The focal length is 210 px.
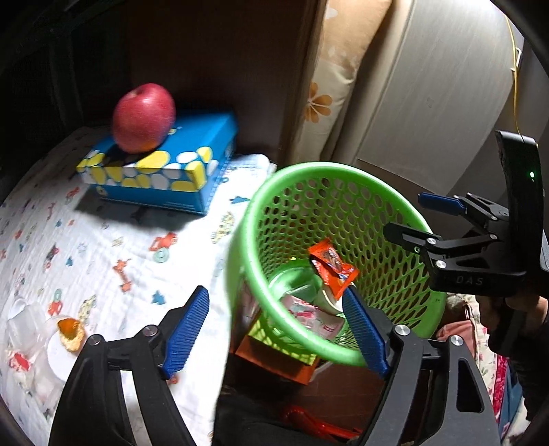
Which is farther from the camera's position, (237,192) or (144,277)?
(237,192)

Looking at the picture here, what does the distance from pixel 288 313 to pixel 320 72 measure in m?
0.589

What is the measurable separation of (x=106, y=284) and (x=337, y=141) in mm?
861

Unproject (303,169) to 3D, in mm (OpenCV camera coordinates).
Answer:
(41, -87, 279)

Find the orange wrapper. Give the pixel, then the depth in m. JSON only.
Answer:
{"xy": [330, 269], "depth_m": 0.349}

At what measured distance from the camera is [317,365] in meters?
0.444

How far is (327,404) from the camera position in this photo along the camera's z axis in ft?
1.896

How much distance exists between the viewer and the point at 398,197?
0.282m

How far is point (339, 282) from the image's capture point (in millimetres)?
334

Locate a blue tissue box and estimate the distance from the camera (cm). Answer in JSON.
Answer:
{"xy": [165, 165], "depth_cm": 20.3}

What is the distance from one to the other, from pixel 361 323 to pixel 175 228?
24.5cm

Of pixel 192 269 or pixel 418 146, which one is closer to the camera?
pixel 192 269

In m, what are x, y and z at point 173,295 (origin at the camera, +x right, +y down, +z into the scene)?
(-0.110, 0.068, 0.208)

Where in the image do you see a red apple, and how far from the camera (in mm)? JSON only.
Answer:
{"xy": [144, 118], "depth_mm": 176}

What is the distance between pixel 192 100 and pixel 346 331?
0.504 meters

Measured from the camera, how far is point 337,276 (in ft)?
1.120

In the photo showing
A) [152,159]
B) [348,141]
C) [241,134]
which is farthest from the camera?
[348,141]

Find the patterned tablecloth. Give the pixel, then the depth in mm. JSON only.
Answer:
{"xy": [120, 240], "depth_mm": 240}

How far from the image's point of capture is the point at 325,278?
13.64 inches

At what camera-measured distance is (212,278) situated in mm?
223

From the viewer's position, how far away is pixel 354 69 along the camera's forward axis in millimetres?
416
